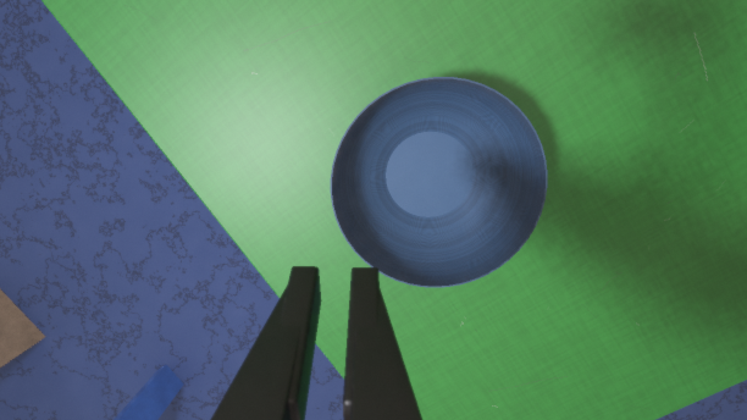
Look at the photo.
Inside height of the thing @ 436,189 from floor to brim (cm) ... 5
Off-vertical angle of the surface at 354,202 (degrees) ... 37
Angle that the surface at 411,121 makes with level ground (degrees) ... 35
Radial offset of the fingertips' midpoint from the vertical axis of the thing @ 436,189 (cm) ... 5
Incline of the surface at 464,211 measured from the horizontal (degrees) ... 33
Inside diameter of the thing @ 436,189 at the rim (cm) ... 14
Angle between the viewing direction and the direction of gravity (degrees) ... 15
